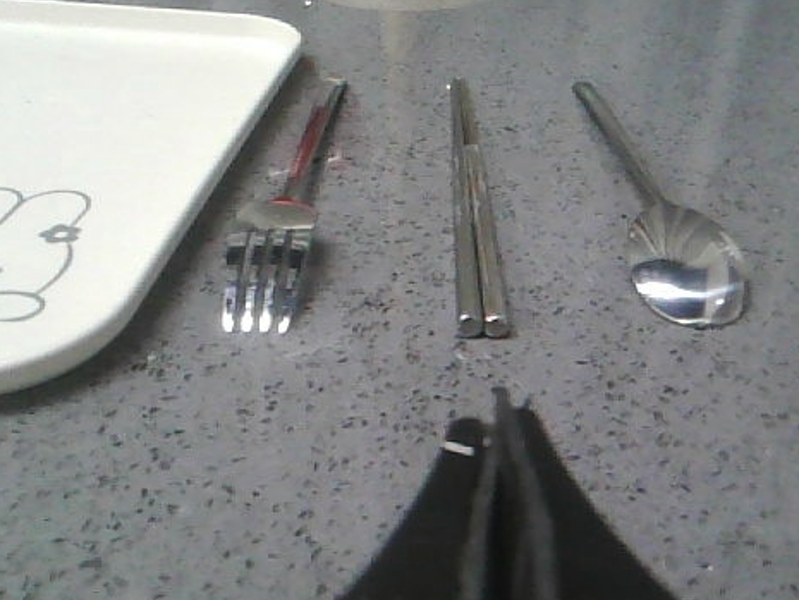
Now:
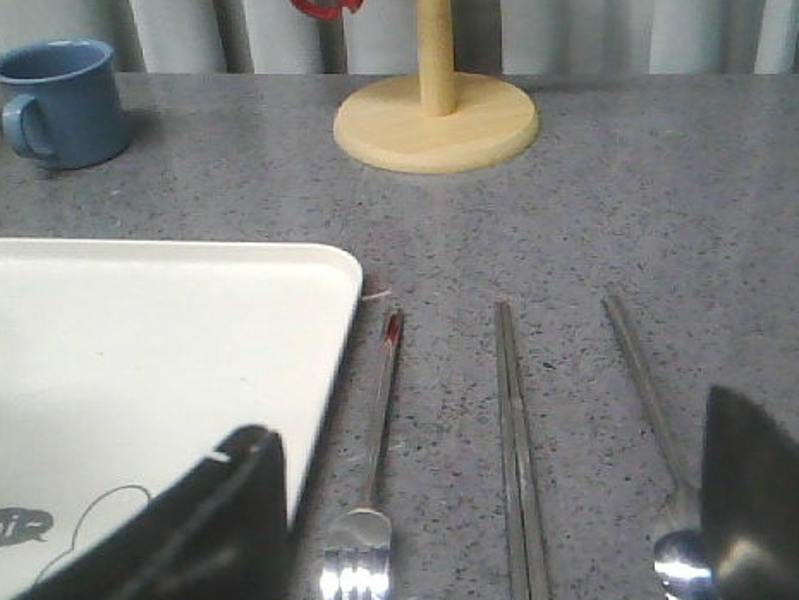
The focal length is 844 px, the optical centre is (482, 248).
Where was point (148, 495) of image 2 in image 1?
[21, 196]
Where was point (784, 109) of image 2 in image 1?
out of view
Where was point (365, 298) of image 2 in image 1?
[303, 70]
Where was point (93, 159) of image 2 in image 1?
out of view
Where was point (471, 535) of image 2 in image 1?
[413, 248]
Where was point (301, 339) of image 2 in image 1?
[225, 93]
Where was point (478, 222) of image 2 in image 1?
[437, 28]
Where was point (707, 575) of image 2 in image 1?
[690, 286]
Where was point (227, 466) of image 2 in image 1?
on the gripper
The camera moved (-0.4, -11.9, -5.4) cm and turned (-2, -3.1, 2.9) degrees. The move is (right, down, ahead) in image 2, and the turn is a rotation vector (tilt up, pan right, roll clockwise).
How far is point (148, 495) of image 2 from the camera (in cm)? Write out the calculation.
Same point in image 1: (21, 196)
Lens distortion: small
With the camera's turn undone = (21, 196) rotated by (2, 3.1, -2.9) degrees = (75, 190)
Disparity in y = 190 - 495 = -305 px
Pixels from centre = 190 - 248 = -58 px
Depth = (focal length * move down - pixels from centre * move ahead) / disparity = (844 * (-11.9) - (-58) * (-5.4)) / (-305) = (-10043.6 - 313.2) / (-305) = -10356.8 / (-305) = 34.0 cm
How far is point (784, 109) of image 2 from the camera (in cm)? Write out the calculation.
Same point in image 1: out of view, so can't triangulate
Estimated depth: about 63.0 cm
